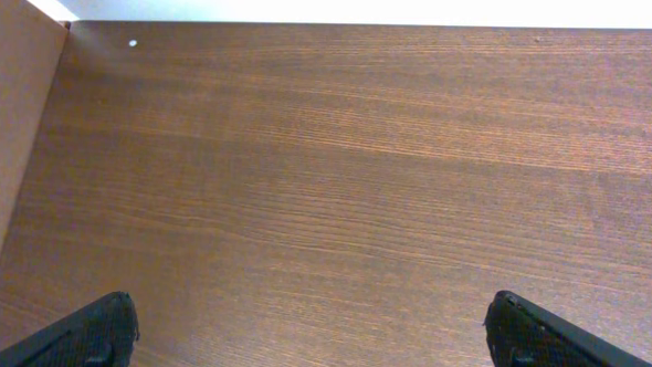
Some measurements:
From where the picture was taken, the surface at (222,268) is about 36.5 centimetres away.
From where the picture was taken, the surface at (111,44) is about 45.0 centimetres away.
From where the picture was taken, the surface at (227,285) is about 36.1 centimetres away.
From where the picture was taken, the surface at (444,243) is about 34.1 centimetres away.
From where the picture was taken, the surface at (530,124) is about 35.5 centimetres away.
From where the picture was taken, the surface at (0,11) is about 39.0 centimetres away.
